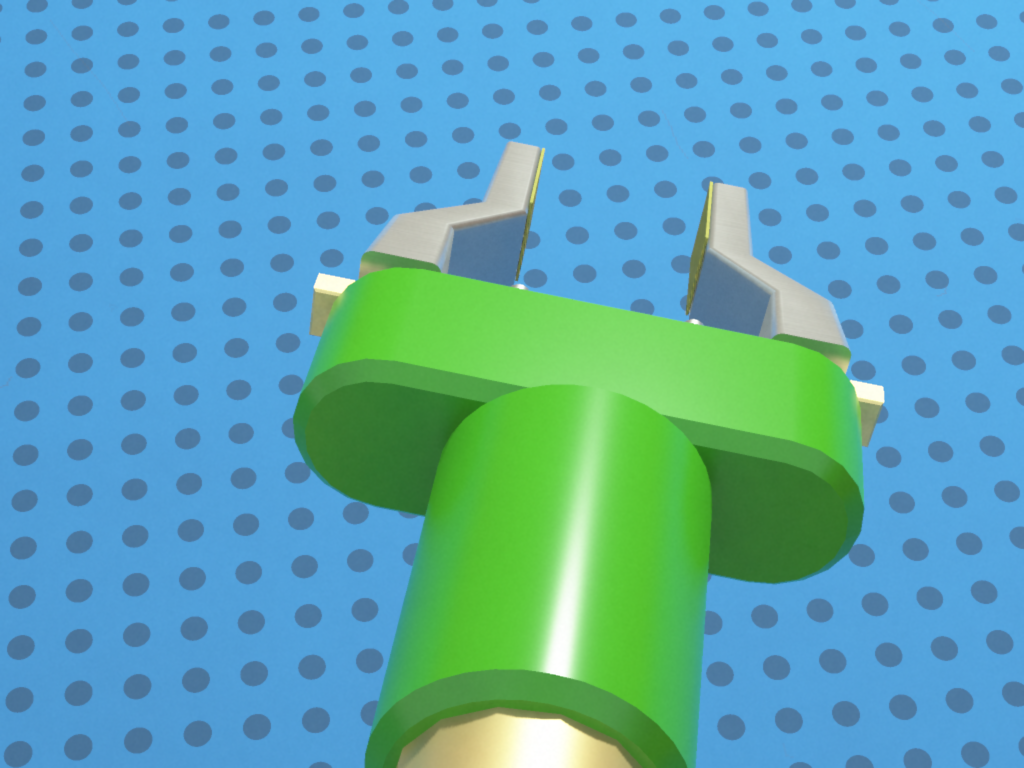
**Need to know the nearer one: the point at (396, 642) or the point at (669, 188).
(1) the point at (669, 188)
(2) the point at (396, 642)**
2

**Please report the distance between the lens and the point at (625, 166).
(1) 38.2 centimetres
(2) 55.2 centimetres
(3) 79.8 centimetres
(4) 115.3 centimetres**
3

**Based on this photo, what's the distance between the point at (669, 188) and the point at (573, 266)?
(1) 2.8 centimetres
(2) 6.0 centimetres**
2

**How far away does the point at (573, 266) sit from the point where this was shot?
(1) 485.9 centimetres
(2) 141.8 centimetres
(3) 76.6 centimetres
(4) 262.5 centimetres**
3

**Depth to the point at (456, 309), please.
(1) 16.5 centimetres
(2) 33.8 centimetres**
2

